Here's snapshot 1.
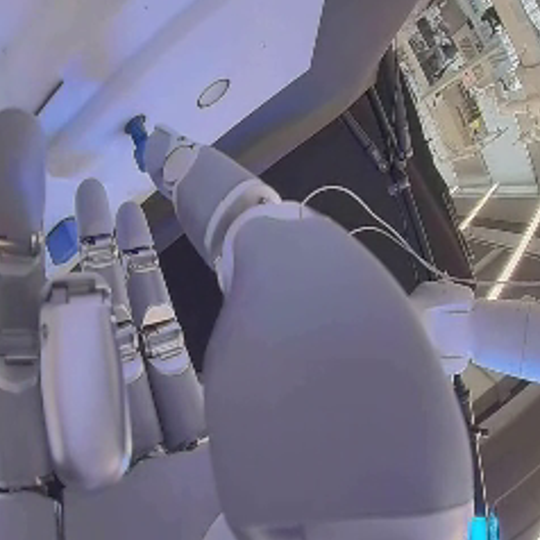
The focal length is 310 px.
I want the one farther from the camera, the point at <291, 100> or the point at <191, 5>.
point at <291, 100>
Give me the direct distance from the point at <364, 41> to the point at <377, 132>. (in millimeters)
471
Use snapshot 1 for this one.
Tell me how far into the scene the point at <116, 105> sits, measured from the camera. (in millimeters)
113
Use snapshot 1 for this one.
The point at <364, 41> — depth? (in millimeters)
276
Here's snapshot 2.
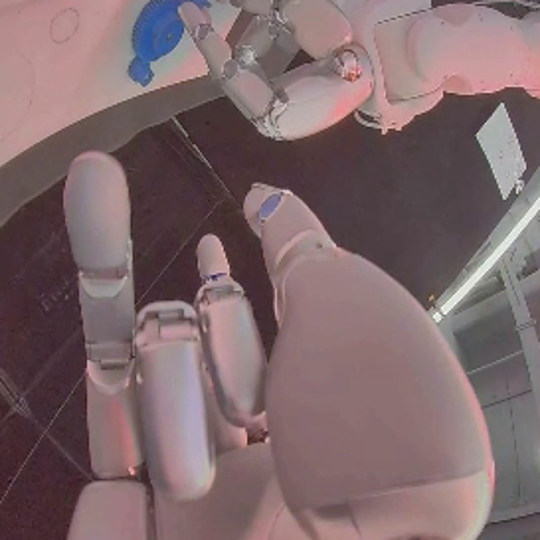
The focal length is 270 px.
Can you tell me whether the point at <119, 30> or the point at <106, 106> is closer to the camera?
point at <119, 30>
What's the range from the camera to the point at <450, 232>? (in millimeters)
985
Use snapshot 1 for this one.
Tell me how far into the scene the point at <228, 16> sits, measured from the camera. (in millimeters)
114
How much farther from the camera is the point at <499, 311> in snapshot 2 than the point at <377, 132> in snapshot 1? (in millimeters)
1473
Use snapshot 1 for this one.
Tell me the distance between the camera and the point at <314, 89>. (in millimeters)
324
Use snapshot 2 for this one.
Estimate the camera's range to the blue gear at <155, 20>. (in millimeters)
188
